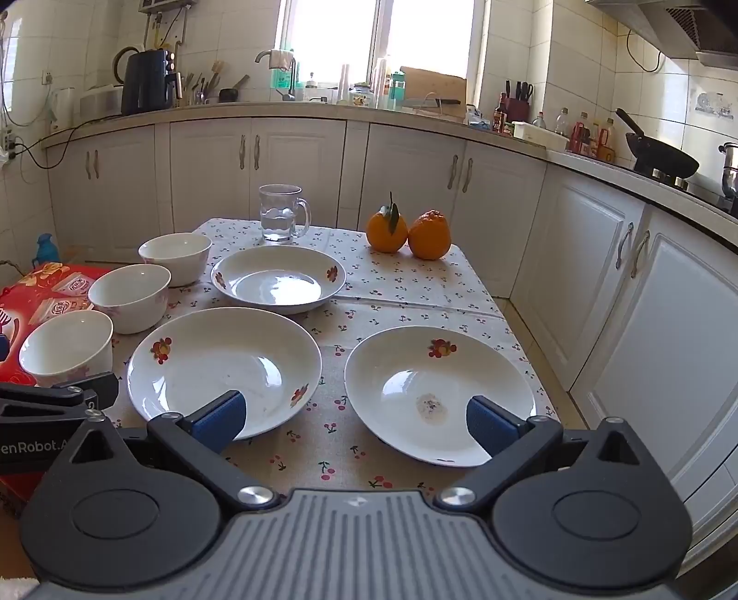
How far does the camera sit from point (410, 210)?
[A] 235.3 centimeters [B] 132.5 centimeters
[B] 132.5 centimeters
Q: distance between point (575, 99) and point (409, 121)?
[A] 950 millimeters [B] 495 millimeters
[A] 950 millimeters
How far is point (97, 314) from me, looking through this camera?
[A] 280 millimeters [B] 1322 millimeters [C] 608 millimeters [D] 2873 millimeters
[A] 280 millimeters
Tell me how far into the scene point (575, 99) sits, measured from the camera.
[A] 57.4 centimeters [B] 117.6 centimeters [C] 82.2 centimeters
[B] 117.6 centimeters
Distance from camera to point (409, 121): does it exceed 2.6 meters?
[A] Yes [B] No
[B] No
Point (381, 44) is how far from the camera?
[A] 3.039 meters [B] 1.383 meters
[B] 1.383 meters
